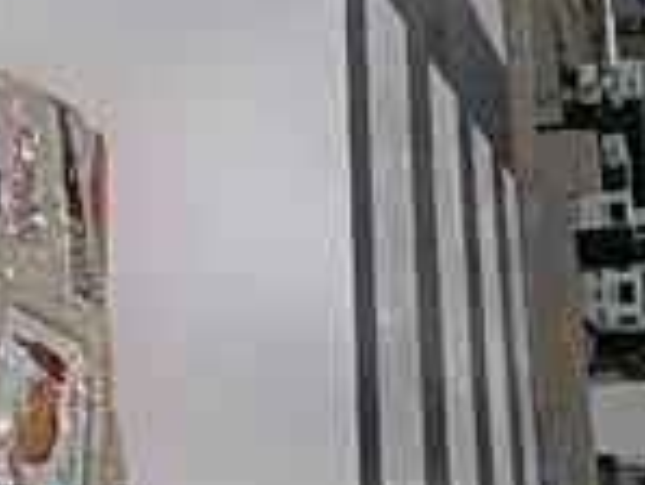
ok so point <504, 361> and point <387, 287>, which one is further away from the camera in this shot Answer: point <504, 361>
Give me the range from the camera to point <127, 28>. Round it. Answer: 0.4 m
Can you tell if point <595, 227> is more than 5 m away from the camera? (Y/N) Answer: Y
